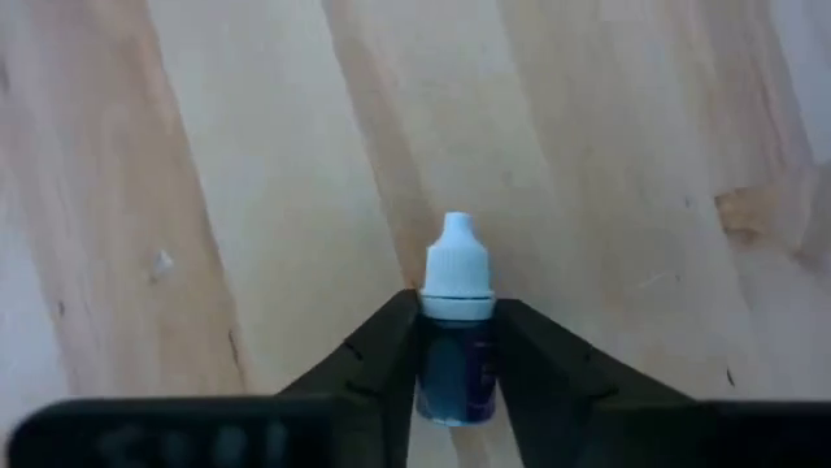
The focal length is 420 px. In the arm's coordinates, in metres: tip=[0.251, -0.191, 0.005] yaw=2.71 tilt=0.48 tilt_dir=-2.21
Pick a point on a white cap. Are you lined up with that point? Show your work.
White cap: at (457, 265)
Where the gripper would land: (457, 314)
Error right in the picture ≈ -0.002 m
Error up in the picture ≈ 0.012 m
Picture right, in the arm's axes = (cos(yaw), sin(yaw)) = (cos(2.71), sin(2.71)) = (-0.908, 0.418)
Picture up, in the arm's axes = (-sin(yaw), cos(yaw)) = (-0.418, -0.908)
Move = error right · picture right + error up · picture up = -0.002 · (-0.908, 0.418) + 0.012 · (-0.418, -0.908) = (-0.003, -0.012) m
Goal = tip + move = (0.251, -0.191) + (-0.003, -0.012) = (0.248, -0.203) m
Length of the move = √((-0.003)² + (-0.012)²) = 0.012 m
Lined up (within 0.02 m)? 0.012 < 0.02, so yes
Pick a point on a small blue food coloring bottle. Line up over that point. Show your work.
Small blue food coloring bottle: at (453, 341)
Where the gripper would land: (457, 314)
Error right in the picture ≈ -0.003 m
Error up in the picture ≈ -0.005 m
Picture right, in the arm's axes = (cos(yaw), sin(yaw)) = (cos(2.71), sin(2.71)) = (-0.908, 0.418)
Picture up, in the arm's axes = (-sin(yaw), cos(yaw)) = (-0.418, -0.908)
Move = error right · picture right + error up · picture up = -0.003 · (-0.908, 0.418) + (-0.005) · (-0.418, -0.908) = (0.005, 0.003) m
Goal = tip + move = (0.251, -0.191) + (0.005, 0.003) = (0.256, -0.188) m
Length of the move = √(0.005² + 0.003²) = 0.006 m
Lined up before the move (within 0.02 m)? 0.006 < 0.02, so yes
